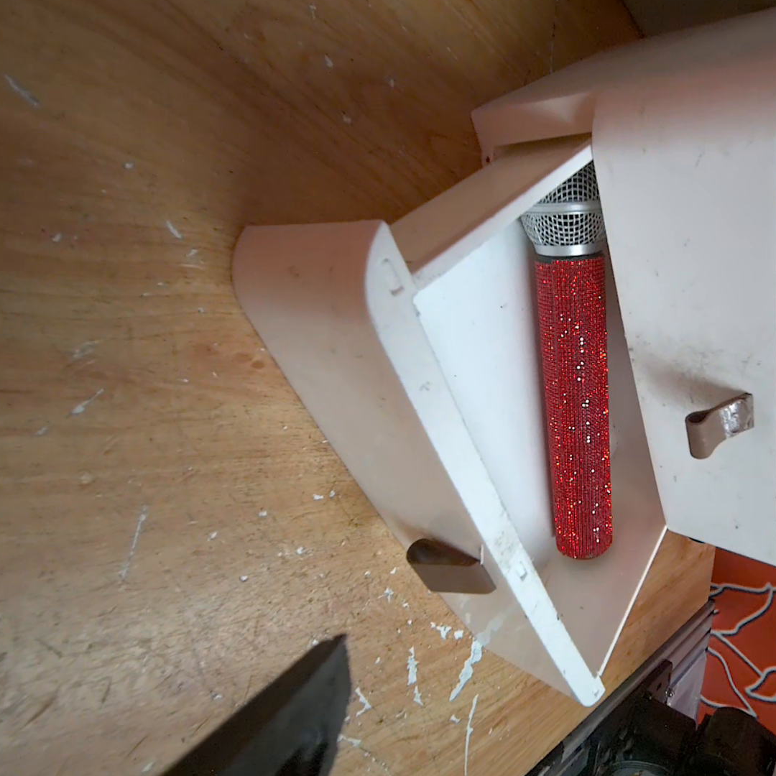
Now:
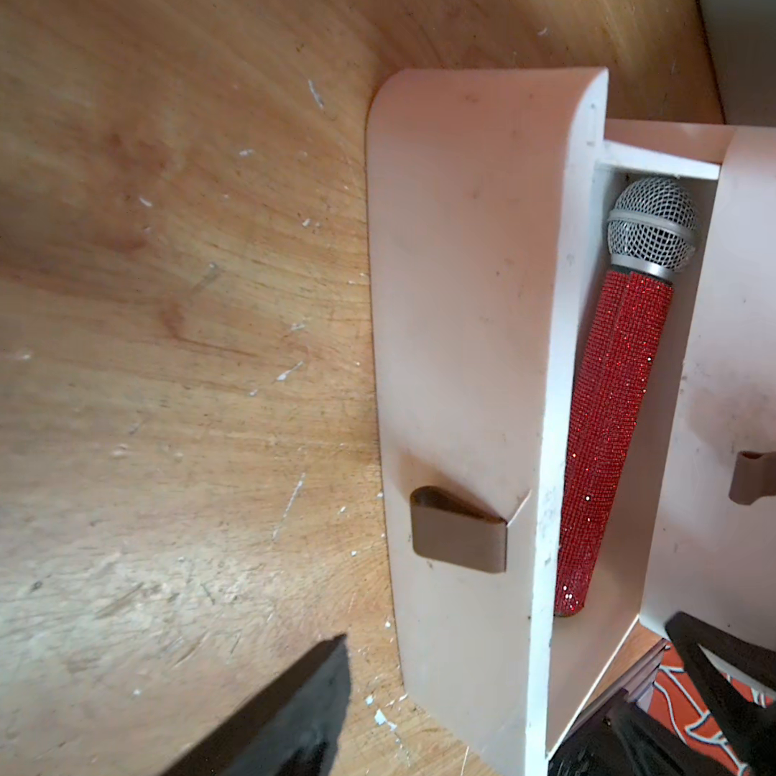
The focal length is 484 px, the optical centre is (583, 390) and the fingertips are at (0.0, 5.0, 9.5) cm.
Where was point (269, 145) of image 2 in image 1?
out of view
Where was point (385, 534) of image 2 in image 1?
[283, 552]
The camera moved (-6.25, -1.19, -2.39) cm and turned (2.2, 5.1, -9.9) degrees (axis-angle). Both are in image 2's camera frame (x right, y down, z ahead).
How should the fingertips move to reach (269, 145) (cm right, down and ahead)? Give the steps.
In image 1: out of view, so can't triangulate
Depth by eye: about 12.9 cm
Right of the camera: about -8.4 cm
Down from the camera: about -6.1 cm
Offset = (right, down, depth) - fingertips = (-8.4, -6.1, 12.9) - (0.0, 5.0, 9.5) = (-8.4, -11.1, 3.4) cm
If I closed now, would that point be between the fingertips? no
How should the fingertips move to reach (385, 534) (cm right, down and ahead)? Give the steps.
In image 1: (283, 552)
Lens distortion: small
Without the rotation = (283, 552) rotated by (-2.2, -5.1, 9.9) degrees = (188, 522)
Shift in x = 188 - 385 = -197 px
Pixels from centre = 188 - 583 = -395 px
Depth = (focal length * move right - pixels from centre * move ahead) / shift = (484 * (-6.25) - (-395) * (-2.39)) / (-197) = (-3025 - 944.05) / (-197) = -3969.05 / (-197) = 20.1 cm
Right of the camera: about -8.2 cm
Down from the camera: about 5.6 cm
Offset = (right, down, depth) - fingertips = (-8.2, 5.6, 20.1) - (0.0, 5.0, 9.5) = (-8.2, 0.6, 10.6) cm
If I closed now, would that point be between the fingertips? no
